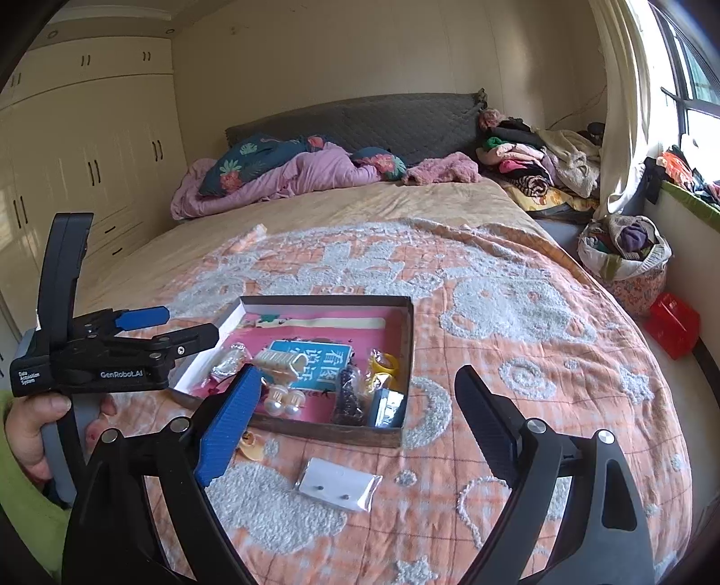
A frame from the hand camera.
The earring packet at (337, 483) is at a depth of 21.7 centimeters.
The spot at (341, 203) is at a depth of 116.7 centimeters.
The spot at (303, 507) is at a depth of 20.4 centimeters.
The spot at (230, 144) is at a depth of 205.7 centimeters.
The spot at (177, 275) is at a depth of 72.8 centimeters.
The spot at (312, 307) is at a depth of 45.8 centimeters.
